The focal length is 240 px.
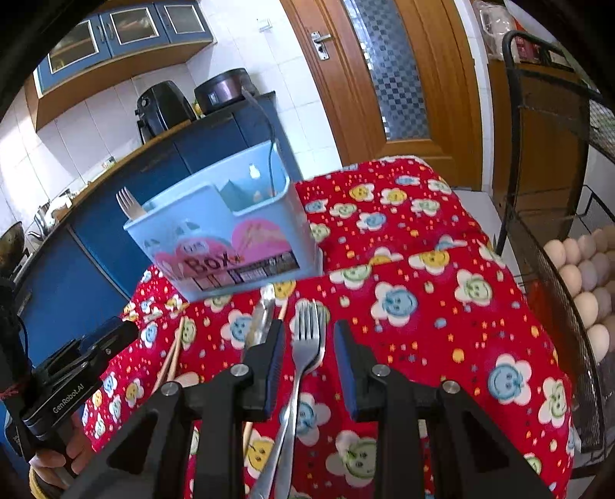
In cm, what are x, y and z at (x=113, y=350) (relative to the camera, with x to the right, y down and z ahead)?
(-15.7, 6.8, 13.3)

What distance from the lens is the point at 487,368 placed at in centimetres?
11.4

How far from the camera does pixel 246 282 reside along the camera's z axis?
242 millimetres

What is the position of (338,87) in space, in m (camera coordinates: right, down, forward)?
(0.161, -0.946, 0.973)

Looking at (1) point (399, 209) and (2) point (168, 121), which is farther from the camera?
(2) point (168, 121)

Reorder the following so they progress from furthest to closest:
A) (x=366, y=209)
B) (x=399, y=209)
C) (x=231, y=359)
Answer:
(x=366, y=209), (x=399, y=209), (x=231, y=359)

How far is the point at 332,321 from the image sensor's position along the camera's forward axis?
0.194 metres

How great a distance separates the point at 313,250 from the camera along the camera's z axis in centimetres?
24.5

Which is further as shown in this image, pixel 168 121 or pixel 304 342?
pixel 168 121

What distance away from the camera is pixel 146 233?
20.4cm

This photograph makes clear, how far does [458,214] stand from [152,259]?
0.373 m

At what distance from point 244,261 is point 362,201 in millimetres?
198

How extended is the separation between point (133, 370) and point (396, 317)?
31.9 cm

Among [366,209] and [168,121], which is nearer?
[366,209]

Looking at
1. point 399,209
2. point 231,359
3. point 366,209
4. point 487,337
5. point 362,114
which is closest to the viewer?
point 487,337

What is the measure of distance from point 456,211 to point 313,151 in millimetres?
1288

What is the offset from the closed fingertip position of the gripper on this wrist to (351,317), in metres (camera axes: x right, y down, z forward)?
(0.035, 0.006, 0.061)

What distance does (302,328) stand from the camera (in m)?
0.199

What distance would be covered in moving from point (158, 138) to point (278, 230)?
71.9 centimetres

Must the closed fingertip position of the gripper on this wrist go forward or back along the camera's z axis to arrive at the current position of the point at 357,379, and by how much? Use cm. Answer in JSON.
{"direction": "back", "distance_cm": 5.4}

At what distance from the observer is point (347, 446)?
11.8 centimetres

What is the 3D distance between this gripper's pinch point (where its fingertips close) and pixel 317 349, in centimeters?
5.9

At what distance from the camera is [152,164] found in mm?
590

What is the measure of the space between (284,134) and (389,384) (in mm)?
1491

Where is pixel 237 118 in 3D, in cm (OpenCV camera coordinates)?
(-33.2, -70.0, 91.6)

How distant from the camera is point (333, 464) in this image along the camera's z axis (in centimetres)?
11.2

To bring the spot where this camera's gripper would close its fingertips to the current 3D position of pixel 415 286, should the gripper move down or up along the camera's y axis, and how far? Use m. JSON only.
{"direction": "up", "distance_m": 0.020}
